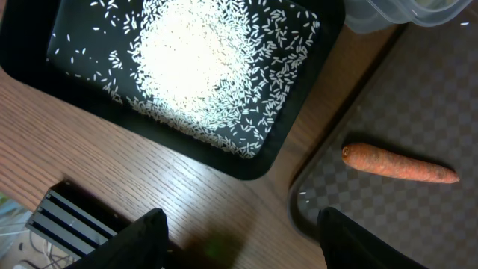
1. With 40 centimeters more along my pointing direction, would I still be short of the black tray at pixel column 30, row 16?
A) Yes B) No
B) No
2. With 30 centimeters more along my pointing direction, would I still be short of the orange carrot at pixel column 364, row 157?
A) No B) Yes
A) No
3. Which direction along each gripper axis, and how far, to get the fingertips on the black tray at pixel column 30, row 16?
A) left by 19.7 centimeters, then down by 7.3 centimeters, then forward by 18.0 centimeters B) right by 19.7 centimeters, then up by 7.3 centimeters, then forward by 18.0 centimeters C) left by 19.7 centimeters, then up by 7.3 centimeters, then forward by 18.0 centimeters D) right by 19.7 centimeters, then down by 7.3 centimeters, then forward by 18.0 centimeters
C) left by 19.7 centimeters, then up by 7.3 centimeters, then forward by 18.0 centimeters
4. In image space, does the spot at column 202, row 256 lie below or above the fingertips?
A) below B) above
A) below
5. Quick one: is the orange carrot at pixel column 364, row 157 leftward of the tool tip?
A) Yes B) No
B) No
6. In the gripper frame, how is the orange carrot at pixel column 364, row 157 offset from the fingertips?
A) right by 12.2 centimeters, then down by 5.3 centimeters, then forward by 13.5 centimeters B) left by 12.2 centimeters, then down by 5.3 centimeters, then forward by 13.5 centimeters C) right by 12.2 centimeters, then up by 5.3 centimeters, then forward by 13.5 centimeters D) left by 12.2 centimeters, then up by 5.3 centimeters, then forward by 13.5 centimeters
A) right by 12.2 centimeters, then down by 5.3 centimeters, then forward by 13.5 centimeters
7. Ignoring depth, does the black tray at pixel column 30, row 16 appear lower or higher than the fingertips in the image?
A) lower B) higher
B) higher
